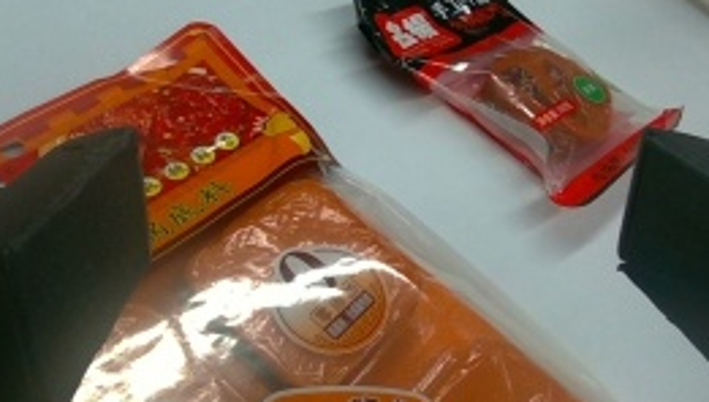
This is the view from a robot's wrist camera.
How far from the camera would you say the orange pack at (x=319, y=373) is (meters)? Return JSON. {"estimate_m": 0.159}
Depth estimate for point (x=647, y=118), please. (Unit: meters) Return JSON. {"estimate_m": 0.283}
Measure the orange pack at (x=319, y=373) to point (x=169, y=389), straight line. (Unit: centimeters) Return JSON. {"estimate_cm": 3.8}
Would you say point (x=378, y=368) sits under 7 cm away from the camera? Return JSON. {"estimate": false}
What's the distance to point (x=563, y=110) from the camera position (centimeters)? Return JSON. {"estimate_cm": 25.4}
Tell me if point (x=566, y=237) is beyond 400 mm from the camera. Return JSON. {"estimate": false}
